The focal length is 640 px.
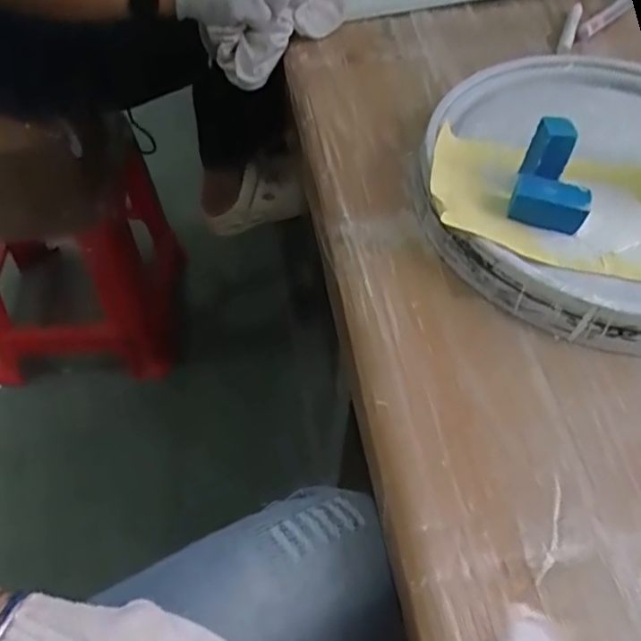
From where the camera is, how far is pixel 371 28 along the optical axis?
65.2cm

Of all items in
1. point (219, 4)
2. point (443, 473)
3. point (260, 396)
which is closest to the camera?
point (443, 473)

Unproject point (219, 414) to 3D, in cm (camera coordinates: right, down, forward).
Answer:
(-20.3, 19.1, 128.7)

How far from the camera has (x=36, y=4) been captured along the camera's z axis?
0.702 meters

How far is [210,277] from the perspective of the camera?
4.960 ft

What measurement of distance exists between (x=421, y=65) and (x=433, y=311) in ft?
0.987

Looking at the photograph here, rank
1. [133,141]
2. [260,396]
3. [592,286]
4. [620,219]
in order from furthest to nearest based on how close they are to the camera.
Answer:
[260,396]
[133,141]
[620,219]
[592,286]

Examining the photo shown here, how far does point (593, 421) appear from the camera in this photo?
391 millimetres

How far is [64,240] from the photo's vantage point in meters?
0.985

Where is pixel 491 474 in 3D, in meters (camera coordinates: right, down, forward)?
(0.099, 0.089, 0.371)

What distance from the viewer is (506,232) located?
1.477 ft

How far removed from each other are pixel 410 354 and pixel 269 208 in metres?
0.817

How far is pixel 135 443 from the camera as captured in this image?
51.80 inches

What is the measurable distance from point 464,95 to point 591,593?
386mm

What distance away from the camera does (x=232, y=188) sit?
1143 mm

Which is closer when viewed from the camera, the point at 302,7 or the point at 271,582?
the point at 271,582

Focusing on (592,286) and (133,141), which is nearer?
(592,286)

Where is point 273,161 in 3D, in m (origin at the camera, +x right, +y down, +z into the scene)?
(-0.086, -0.291, 1.167)

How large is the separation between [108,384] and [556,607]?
110.9 cm

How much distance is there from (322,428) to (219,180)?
0.510 meters

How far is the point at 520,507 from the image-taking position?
14.25 inches

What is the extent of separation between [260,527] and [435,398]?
142 millimetres

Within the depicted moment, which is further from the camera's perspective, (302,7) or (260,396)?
(260,396)
